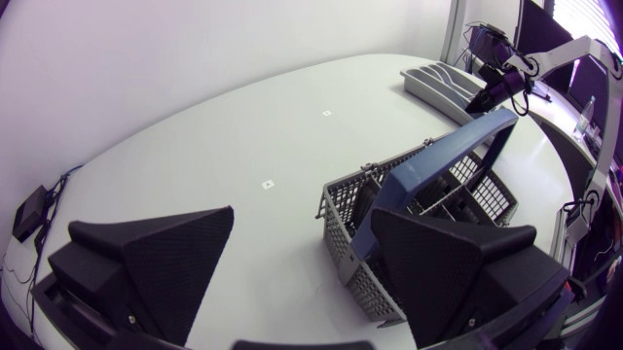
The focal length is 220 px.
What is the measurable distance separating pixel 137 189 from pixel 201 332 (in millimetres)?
315

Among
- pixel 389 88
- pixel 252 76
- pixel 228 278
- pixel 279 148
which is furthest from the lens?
pixel 252 76

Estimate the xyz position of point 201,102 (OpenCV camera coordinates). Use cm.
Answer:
(-30.1, -16.7, 59.3)

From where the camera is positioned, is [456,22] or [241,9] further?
[456,22]

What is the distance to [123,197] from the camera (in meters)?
0.348

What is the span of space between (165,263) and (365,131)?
0.450m

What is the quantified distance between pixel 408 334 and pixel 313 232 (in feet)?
0.662

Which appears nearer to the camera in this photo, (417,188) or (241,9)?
(417,188)

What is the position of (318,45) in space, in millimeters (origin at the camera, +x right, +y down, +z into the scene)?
(57, -395, 695)

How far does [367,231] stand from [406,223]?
0.269 feet

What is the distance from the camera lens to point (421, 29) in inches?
36.12

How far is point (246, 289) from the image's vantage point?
0.807 ft

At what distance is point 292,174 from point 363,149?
5.86 inches

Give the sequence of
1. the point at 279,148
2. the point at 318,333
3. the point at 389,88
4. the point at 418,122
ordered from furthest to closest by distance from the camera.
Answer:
the point at 389,88, the point at 418,122, the point at 279,148, the point at 318,333

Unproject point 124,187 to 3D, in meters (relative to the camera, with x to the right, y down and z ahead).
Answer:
(-0.392, 0.063, 0.367)

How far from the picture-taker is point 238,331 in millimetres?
204

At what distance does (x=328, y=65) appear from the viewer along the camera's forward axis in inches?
28.23

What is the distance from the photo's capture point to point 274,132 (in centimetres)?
46.4

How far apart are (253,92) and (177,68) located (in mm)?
230

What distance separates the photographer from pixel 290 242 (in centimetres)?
29.4

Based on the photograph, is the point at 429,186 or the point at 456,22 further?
the point at 456,22

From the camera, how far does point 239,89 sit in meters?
0.615

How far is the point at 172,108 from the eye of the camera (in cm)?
54.9
